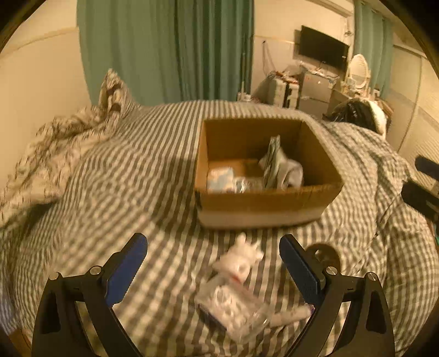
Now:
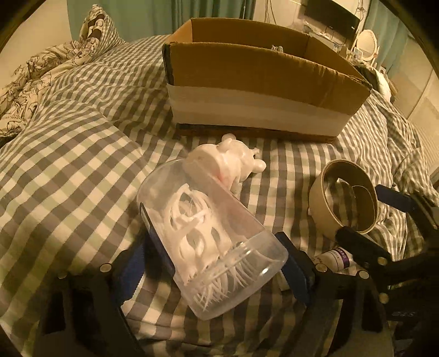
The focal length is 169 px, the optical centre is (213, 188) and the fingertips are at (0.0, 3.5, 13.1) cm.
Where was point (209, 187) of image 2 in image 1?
[231, 284]
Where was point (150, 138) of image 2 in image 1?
[185, 236]
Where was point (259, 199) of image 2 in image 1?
[257, 275]
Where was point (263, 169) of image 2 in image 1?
[261, 258]
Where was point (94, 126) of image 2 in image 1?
[148, 233]
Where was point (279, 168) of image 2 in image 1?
[272, 252]
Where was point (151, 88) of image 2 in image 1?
[177, 185]
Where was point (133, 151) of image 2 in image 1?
[178, 251]
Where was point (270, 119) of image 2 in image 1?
[266, 222]
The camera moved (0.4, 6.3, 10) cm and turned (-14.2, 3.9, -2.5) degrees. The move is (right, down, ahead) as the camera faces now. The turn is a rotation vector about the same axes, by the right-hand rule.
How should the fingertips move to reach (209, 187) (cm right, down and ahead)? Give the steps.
Same point in image 1: (231, 284)
Lens distortion: too large to triangulate
Estimated depth ≈ 10.3 cm
Right of the camera = (x - centre x) × depth / focal length = (209 - 213) × 10.3 / 169 = -0.2 cm
Down from the camera = (y - centre y) × depth / focal length = (187 - 188) × 10.3 / 169 = -0.1 cm
From the fingertips = (right, down, depth) - fingertips = (-0.2, -0.1, 10.3) - (0.0, 3.5, 13.1) = (-0.2, -3.6, -2.8) cm
Between the fingers? no
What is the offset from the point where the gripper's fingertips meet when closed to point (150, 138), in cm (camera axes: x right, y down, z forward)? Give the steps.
Same point in image 1: (185, 236)
Lens distortion: too large to triangulate
Estimated depth ≈ 17.0 cm
Right of the camera ≈ -6.9 cm
Down from the camera ≈ -5.4 cm
From the fingertips = (right, down, depth) - fingertips = (-6.9, -5.4, 17.0) - (0.0, 3.5, 13.1) = (-6.9, -8.9, 3.9) cm
Between the fingers? no
